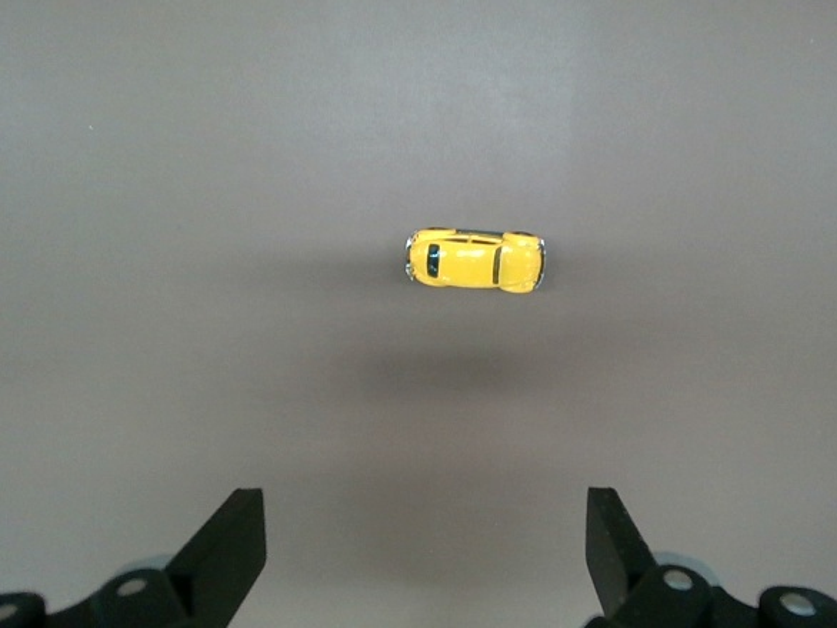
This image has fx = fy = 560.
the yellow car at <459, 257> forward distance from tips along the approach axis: 0.27 m
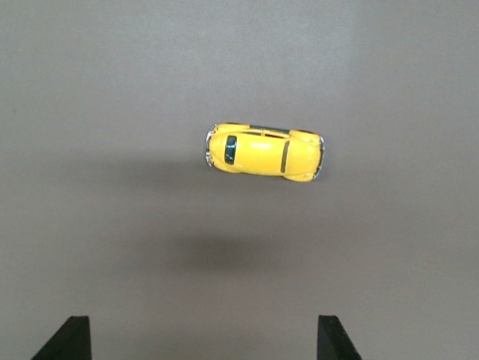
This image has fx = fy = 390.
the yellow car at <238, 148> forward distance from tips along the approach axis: 0.19 m
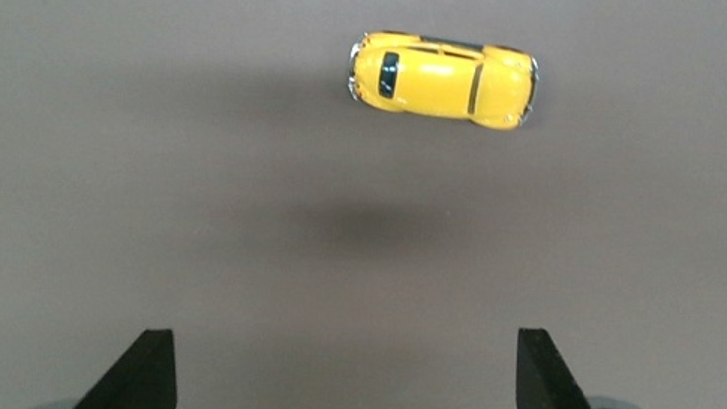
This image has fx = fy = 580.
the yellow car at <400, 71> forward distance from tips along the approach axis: 0.17 m
